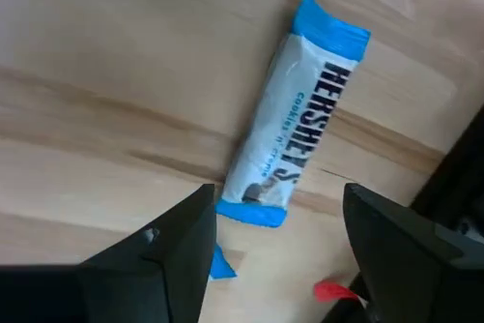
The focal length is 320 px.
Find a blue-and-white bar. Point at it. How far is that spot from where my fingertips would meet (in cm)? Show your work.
Where the fingertips would meet: at (291, 201), depth ≈ 10.9 cm
Blue-and-white bar: at (292, 154), depth ≈ 12.8 cm
Forward = object depth - fingertip depth = 12.8 - 10.9 = 1.9 cm
Right of the fingertips ≈ 0.2 cm
Down from the fingertips ≈ -1.6 cm
Total distance = √(forward² + right² + down²) = √(1.9² + 0.2² + (-1.6)²) = 2.5 cm
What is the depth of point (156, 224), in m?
0.074
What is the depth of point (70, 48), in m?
0.103
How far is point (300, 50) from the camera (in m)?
0.113
